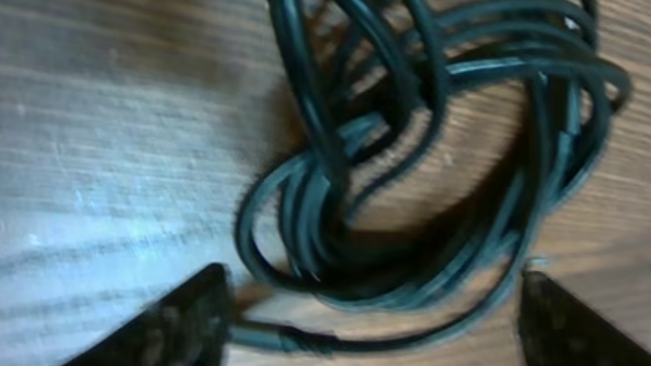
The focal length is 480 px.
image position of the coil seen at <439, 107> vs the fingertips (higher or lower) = Higher.
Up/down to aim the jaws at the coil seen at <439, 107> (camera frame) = Up.
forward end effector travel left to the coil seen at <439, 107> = 37mm.
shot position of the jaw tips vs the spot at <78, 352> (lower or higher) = Higher.
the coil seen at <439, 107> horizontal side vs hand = Right.
